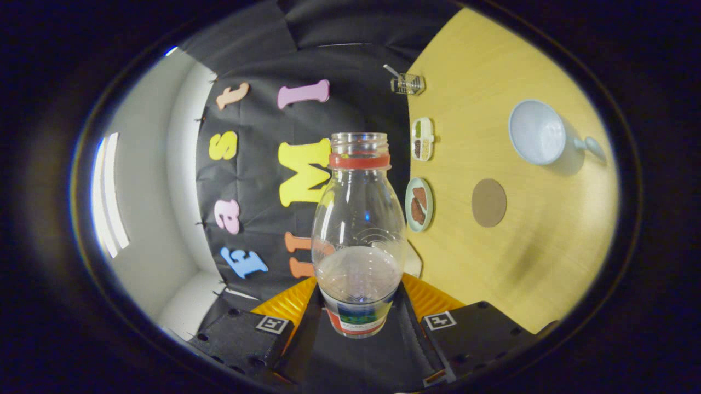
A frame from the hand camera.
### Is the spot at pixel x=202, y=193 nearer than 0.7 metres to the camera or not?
Nope.

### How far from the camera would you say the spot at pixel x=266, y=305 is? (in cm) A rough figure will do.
That's 9 centimetres.

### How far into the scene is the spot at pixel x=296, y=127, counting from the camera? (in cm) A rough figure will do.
It's about 86 centimetres away.

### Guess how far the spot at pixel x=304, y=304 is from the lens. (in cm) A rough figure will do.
It's roughly 9 centimetres from the lens.

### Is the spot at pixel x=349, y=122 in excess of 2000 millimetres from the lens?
Nope.

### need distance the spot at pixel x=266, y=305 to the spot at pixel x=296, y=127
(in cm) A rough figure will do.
Estimated: 99 centimetres.

